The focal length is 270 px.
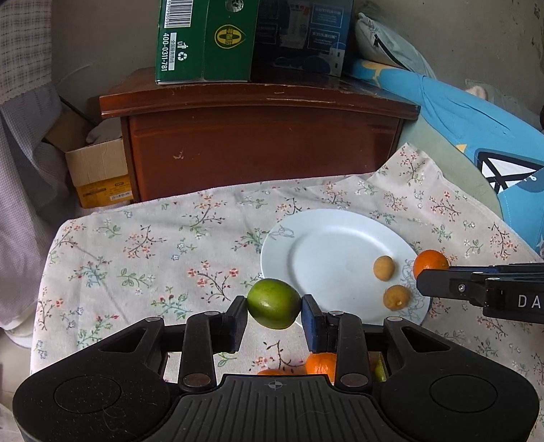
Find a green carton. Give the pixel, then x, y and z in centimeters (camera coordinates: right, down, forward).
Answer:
[203,35], at (-7.9, -21.2, 24.6)

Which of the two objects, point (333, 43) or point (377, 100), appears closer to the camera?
point (377, 100)

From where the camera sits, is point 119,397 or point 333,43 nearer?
point 119,397

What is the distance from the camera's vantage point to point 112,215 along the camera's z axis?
32.7 centimetres

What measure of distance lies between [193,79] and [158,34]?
76 mm

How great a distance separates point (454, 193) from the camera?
1.124 ft

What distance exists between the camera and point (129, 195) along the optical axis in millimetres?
483

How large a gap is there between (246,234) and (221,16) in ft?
0.88

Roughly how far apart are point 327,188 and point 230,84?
0.777 ft

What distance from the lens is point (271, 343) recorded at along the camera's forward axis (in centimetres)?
22.5

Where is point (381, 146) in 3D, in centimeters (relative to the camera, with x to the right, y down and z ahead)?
(19.8, -13.8, 44.9)

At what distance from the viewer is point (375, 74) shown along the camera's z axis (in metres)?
0.49

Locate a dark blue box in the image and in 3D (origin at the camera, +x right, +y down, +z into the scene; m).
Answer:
(304, 31), at (0.068, -0.408, 0.468)

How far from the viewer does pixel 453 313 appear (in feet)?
0.84

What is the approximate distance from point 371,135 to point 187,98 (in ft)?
1.00

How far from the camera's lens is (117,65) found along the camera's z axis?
20.83 inches

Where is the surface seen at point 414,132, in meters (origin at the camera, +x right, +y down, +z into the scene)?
(0.260, -0.167, 0.428)

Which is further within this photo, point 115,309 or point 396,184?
point 396,184

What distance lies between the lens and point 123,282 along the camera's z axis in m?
0.26
